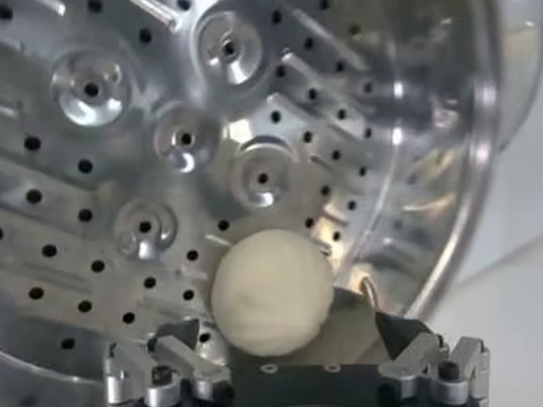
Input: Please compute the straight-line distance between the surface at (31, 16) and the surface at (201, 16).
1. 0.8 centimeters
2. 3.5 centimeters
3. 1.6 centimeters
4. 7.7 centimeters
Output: 4.
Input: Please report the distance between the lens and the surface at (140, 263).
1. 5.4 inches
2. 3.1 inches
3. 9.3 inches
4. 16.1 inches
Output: 3.
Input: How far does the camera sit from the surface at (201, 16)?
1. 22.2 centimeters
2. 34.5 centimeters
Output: 1.
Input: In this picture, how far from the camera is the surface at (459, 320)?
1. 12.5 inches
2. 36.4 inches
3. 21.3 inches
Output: 3.
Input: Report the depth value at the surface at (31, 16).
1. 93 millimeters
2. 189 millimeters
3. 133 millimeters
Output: 2.
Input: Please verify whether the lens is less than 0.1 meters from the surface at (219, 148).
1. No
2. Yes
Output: 1.
